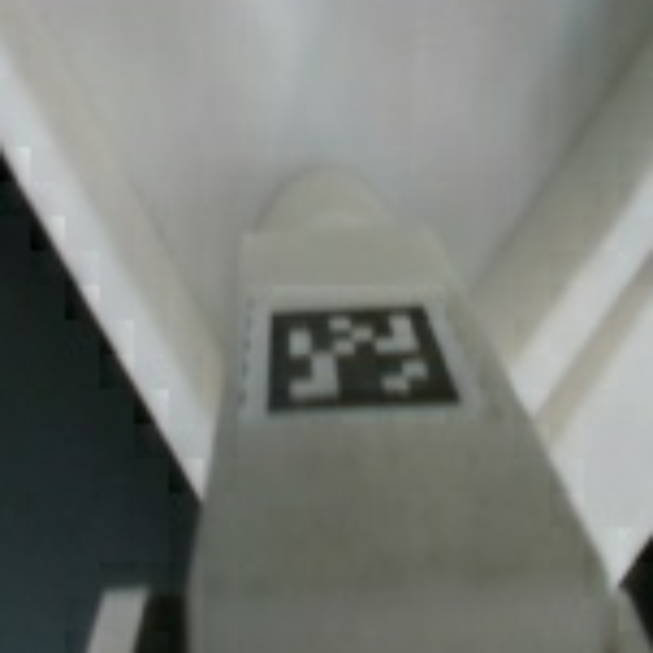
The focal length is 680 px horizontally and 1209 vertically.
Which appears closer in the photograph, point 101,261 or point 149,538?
point 101,261

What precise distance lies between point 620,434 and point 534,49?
0.145ft

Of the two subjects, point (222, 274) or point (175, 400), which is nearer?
point (175, 400)

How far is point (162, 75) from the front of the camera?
127 mm

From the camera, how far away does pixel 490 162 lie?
136mm

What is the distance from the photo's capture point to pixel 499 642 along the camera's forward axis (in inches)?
2.31

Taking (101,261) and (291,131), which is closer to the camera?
(101,261)

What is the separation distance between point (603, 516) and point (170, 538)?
0.09 metres

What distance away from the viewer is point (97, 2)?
0.408 feet

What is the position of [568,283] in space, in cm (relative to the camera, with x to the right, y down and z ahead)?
(4.1, -0.4, 11.7)

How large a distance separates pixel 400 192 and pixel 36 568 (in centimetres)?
8.7

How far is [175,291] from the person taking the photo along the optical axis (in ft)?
0.41

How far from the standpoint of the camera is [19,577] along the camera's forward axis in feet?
0.47

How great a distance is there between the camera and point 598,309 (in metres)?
0.12

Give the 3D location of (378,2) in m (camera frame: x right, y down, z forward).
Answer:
(0.010, -0.035, 0.129)

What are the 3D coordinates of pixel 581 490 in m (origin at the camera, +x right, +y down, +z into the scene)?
(0.044, 0.016, 0.121)

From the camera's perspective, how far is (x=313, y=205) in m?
0.13

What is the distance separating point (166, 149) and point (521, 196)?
0.231 feet

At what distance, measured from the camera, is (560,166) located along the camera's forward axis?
0.451ft

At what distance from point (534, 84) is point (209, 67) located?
0.06 meters
